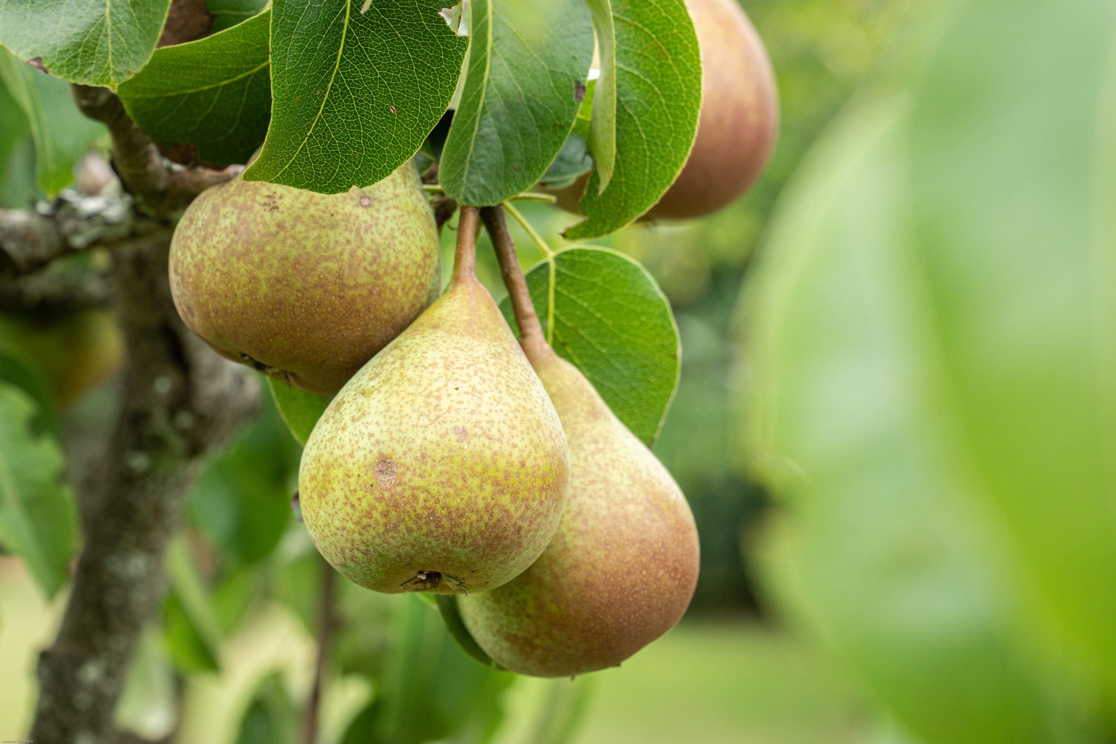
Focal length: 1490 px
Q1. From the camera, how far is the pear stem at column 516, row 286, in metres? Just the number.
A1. 0.38

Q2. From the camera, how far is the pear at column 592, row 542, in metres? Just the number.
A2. 0.34

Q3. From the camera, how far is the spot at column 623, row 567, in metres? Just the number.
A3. 0.34

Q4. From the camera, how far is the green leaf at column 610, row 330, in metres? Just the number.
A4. 0.40

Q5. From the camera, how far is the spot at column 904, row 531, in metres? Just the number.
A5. 0.19

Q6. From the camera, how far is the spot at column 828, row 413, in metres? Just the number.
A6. 0.19

